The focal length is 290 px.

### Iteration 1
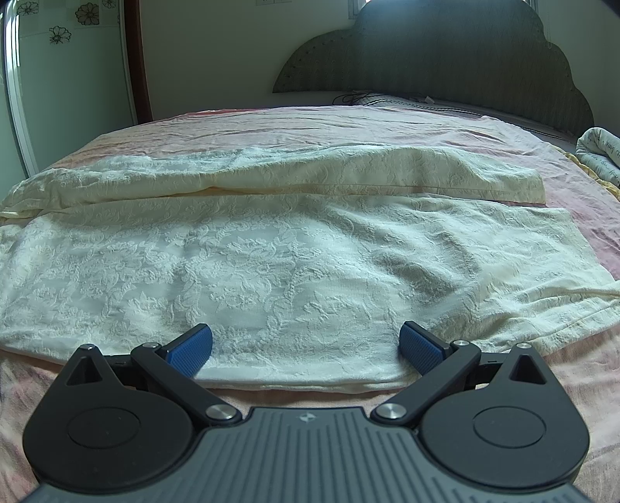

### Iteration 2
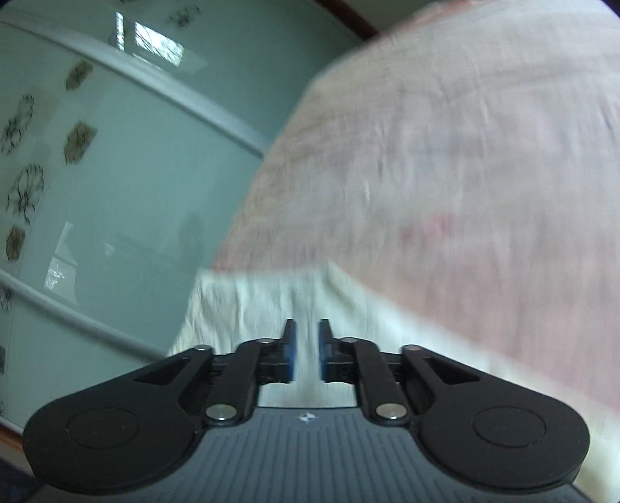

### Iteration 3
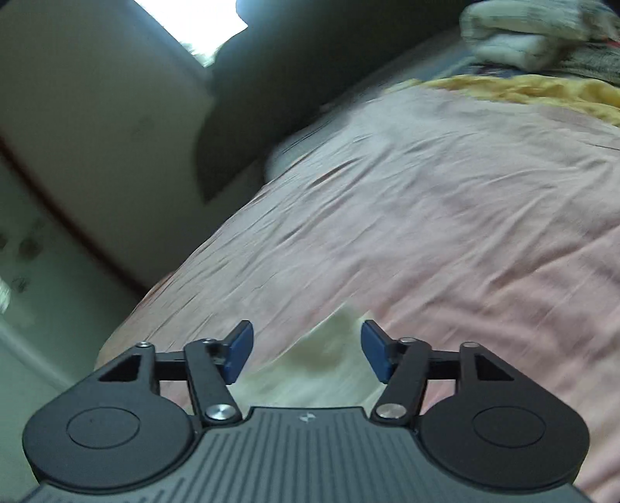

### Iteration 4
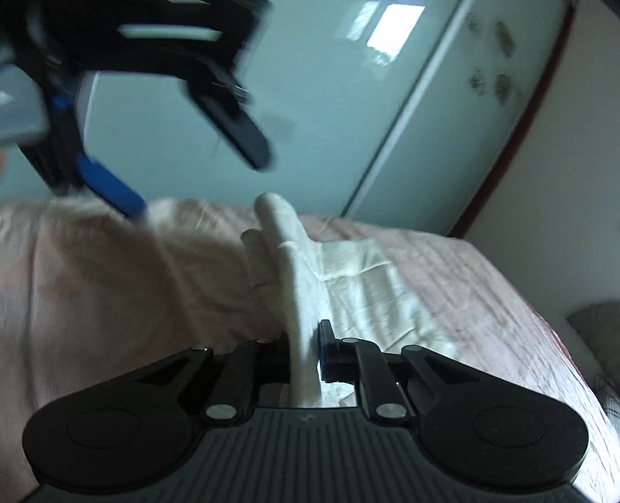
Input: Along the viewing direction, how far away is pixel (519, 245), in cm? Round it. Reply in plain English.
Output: From where the picture was taken, pixel (519, 245) is about 110cm away.
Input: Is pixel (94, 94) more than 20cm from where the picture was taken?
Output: yep
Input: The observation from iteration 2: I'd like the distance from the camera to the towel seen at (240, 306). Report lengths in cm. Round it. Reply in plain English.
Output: The towel seen at (240, 306) lies at roughly 32cm from the camera.
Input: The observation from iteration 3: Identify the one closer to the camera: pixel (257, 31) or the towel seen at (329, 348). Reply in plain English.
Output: Measured from the camera, the closer of pixel (257, 31) and the towel seen at (329, 348) is the towel seen at (329, 348).
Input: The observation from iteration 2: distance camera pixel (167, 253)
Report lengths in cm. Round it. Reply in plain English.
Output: The picture puts pixel (167, 253) at a depth of 79cm.
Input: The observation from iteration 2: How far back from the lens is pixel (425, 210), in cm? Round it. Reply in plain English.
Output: Pixel (425, 210) lies at roughly 19cm from the camera.
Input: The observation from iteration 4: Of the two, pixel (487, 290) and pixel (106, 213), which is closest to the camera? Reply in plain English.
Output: Checking pixel (487, 290) against pixel (106, 213), the one with less depth is pixel (106, 213).
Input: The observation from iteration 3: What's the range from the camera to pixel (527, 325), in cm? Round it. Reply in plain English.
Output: The distance between the lens and pixel (527, 325) is 13cm.
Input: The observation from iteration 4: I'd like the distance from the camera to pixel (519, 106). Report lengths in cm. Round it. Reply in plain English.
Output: From the lens, pixel (519, 106) is about 93cm away.
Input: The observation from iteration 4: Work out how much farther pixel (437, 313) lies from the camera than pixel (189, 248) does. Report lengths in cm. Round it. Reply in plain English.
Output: Pixel (437, 313) sits deeper in the scene than pixel (189, 248), by 10cm.
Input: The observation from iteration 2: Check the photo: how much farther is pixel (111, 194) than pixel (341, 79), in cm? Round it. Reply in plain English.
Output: Along the optical axis, pixel (111, 194) lies beyond pixel (341, 79) by 24cm.
